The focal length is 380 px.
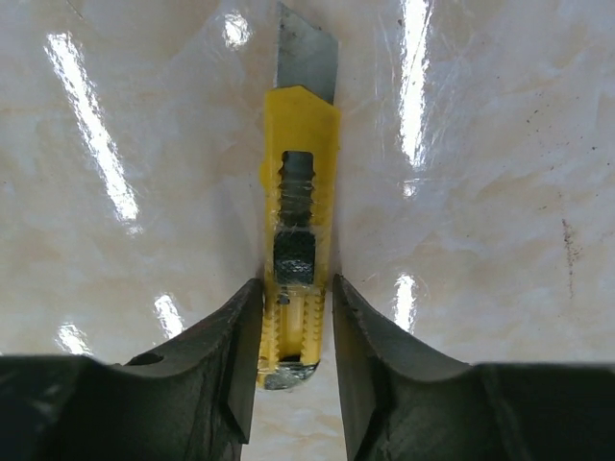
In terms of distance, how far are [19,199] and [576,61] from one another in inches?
7.30

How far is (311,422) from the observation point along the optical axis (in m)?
0.201

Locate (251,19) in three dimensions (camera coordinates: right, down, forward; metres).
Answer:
(-0.015, -0.059, 0.103)

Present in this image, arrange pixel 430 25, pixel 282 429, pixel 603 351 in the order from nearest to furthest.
pixel 430 25 < pixel 603 351 < pixel 282 429

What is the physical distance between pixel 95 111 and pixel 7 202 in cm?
5.1

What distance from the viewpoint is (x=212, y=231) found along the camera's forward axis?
139mm

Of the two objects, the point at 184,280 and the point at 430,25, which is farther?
the point at 184,280

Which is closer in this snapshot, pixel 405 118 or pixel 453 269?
pixel 405 118

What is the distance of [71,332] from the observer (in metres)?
0.165

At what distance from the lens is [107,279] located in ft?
0.491

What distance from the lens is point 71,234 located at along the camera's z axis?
5.46 inches

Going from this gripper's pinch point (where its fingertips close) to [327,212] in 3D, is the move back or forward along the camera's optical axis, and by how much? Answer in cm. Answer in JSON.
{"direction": "back", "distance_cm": 2.5}

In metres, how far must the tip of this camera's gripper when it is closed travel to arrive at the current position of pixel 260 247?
0.021

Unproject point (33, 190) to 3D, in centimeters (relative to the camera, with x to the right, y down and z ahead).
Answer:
(-9.5, -1.5, 12.9)

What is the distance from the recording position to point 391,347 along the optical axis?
0.268 ft

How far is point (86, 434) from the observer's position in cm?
3.4

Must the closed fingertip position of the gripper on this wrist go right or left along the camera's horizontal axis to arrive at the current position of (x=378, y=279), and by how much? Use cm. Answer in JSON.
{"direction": "right", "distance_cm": 3.2}

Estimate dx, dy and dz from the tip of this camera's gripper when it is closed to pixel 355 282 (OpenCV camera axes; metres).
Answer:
(0.023, 0.000, 0.003)

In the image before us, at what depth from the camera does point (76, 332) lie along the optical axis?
16.5 cm

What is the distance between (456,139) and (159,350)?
105mm

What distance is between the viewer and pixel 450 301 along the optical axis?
15.7 centimetres

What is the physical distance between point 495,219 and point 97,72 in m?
0.140

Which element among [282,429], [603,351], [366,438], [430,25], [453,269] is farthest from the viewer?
[282,429]

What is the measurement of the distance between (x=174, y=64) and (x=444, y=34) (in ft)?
0.255

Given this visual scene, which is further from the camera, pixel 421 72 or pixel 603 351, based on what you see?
pixel 603 351

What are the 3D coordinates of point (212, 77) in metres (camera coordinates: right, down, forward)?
(-0.028, -0.046, 0.111)

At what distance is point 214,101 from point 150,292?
0.274ft
